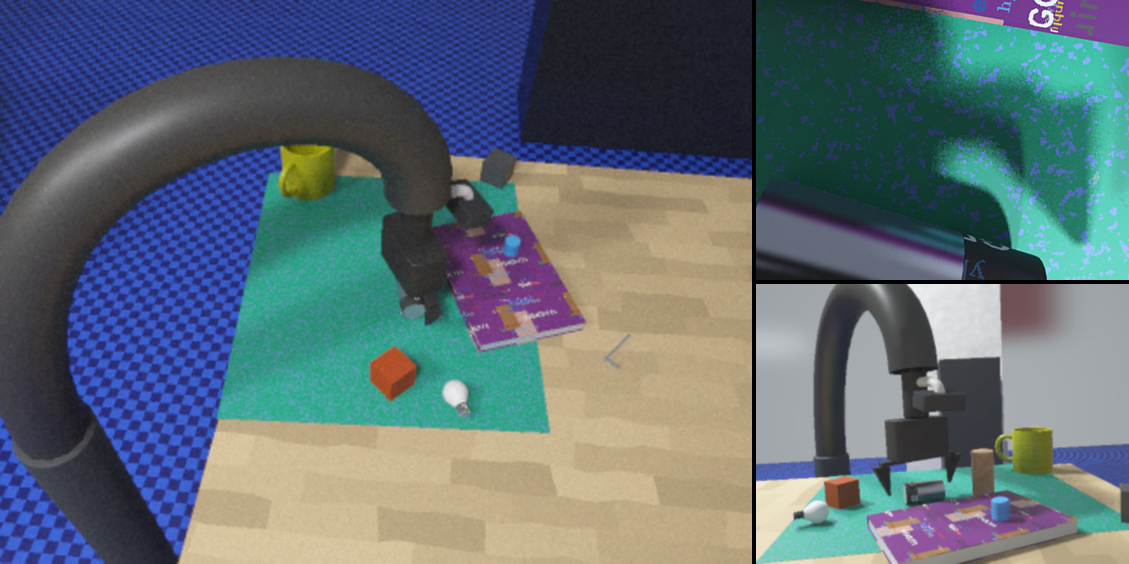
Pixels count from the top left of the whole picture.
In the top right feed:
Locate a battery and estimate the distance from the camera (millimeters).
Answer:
(873, 273), 123 millimeters

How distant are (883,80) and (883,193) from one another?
27 millimetres

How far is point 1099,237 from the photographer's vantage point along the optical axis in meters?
0.157

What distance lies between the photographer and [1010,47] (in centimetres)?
14.6

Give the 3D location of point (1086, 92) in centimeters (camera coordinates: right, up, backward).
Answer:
(3.3, 1.1, -14.9)

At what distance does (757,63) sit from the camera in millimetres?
143

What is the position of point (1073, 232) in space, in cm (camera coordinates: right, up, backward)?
(3.1, -2.2, -15.6)

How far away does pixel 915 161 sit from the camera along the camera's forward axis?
15.0cm

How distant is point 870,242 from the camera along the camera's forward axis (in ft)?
0.412

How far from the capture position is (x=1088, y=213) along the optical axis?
155 mm

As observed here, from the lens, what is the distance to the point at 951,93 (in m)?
0.147

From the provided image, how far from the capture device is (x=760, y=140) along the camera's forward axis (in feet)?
0.480
